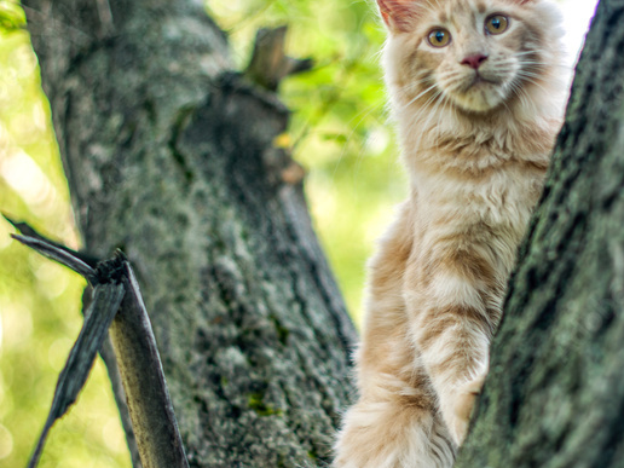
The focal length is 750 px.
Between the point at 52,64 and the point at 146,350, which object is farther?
the point at 52,64

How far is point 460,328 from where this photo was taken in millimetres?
1894

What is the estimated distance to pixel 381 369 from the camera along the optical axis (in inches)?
80.5

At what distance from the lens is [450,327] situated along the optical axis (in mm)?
1902

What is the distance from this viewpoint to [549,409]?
0.91 m

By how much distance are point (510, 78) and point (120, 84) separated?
4.54ft

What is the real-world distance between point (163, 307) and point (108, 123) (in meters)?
0.80

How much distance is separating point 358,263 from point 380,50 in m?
2.86

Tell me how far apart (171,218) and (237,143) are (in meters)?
0.40

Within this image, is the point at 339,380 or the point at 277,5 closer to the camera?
the point at 339,380

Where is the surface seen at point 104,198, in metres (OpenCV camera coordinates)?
(-0.70, -0.12, 2.58)

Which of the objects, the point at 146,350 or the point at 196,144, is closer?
the point at 146,350

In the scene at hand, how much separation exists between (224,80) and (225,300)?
0.86 metres

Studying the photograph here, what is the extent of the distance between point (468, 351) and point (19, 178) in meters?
3.57

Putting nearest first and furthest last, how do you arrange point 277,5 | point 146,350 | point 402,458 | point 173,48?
point 146,350
point 402,458
point 173,48
point 277,5

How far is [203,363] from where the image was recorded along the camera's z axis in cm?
211

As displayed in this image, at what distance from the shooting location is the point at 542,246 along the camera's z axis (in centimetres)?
105

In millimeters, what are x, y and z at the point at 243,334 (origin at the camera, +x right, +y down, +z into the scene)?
(-195, 290, 2152)

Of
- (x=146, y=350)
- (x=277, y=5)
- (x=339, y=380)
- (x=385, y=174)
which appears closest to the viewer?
(x=146, y=350)

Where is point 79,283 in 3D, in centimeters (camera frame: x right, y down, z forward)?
(-146, 32, 475)

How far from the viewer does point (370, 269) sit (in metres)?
2.38

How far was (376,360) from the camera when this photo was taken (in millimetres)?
2088

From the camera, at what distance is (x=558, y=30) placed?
241 centimetres
